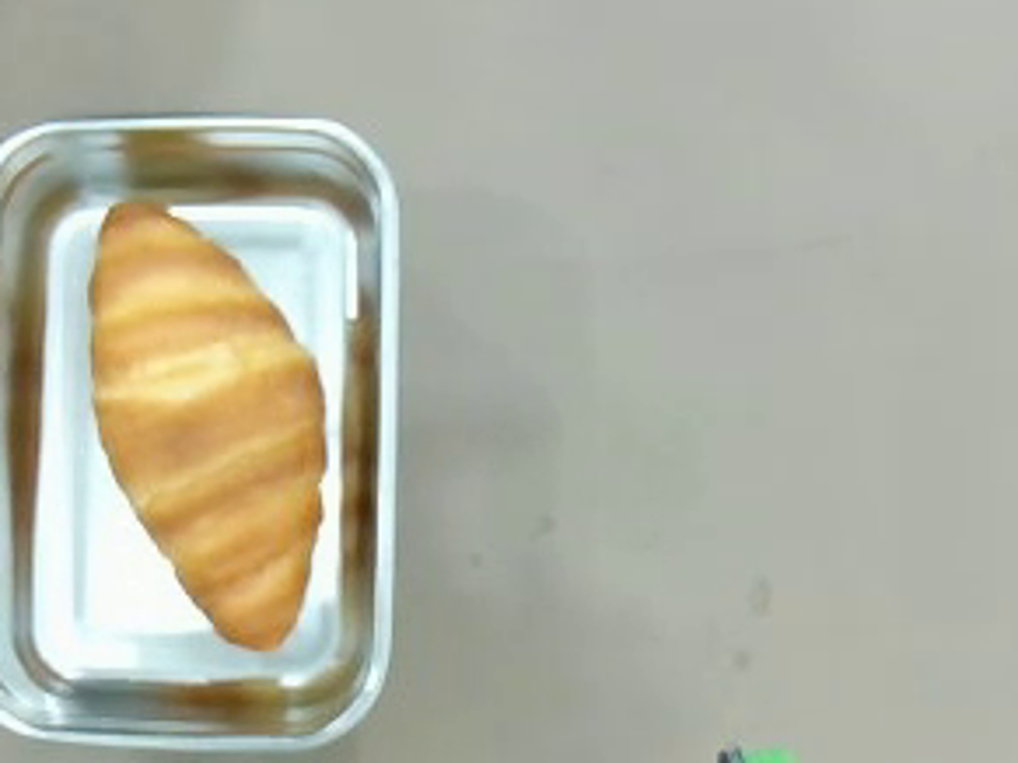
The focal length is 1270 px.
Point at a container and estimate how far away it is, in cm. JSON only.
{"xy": [82, 638], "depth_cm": 41.6}
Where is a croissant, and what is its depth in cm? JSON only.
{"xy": [204, 379], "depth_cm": 36.6}
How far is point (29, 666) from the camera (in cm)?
40.8
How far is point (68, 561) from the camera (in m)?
0.415
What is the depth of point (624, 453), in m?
0.416
